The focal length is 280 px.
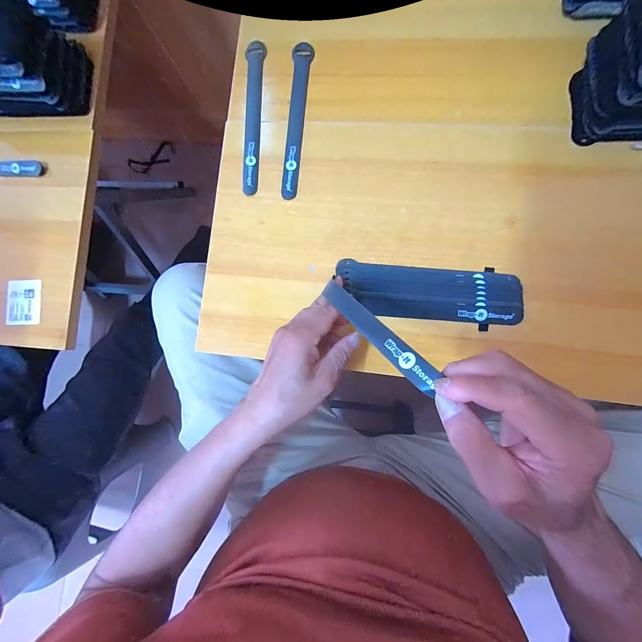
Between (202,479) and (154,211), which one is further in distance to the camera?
(154,211)

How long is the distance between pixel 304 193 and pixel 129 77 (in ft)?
2.835

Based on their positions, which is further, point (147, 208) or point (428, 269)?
point (147, 208)

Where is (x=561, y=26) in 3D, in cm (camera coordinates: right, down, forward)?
(27.4, -33.6, 32.2)

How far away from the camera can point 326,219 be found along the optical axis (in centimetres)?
33.9

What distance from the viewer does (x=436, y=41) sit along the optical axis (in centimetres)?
38.0

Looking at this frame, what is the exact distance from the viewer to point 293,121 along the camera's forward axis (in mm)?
353

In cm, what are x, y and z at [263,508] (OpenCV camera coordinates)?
(-6.6, 21.7, 32.5)

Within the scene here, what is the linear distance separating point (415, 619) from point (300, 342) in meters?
0.228

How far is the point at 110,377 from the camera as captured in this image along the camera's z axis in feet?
2.062

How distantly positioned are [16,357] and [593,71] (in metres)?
1.074

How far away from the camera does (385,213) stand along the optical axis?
1.091 feet

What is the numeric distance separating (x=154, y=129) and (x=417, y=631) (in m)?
1.235

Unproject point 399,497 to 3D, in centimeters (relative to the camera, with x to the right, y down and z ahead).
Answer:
(8.5, 19.0, 30.3)

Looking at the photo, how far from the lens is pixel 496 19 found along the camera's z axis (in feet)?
1.152

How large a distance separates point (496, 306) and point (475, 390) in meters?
0.179

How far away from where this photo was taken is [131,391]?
65.2 cm

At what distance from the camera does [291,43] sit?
36.0cm

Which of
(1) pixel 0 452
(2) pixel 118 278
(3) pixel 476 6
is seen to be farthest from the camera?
(2) pixel 118 278

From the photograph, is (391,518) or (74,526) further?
(74,526)

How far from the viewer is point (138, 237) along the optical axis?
978 millimetres

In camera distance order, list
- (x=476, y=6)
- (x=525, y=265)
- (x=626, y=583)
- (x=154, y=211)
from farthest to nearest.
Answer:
(x=154, y=211), (x=476, y=6), (x=525, y=265), (x=626, y=583)

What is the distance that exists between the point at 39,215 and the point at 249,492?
0.730 metres
